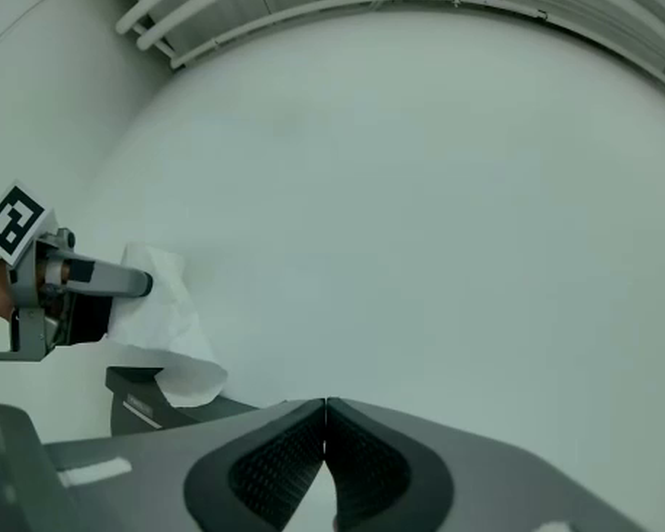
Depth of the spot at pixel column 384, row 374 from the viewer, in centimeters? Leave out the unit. 21
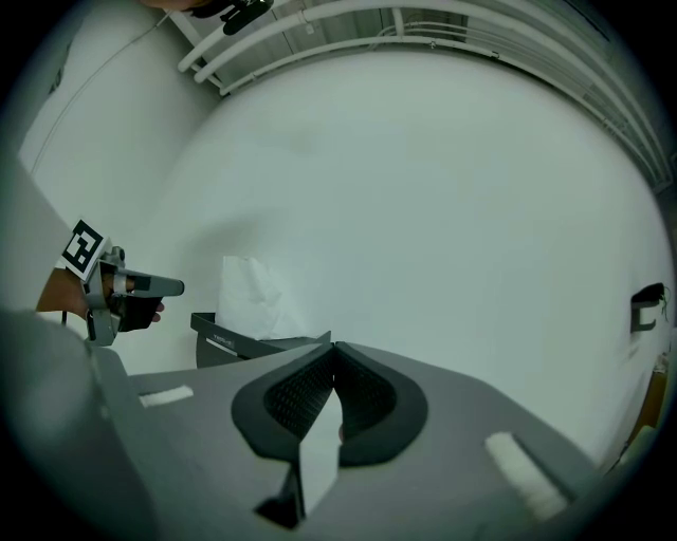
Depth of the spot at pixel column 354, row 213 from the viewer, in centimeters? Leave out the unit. 27
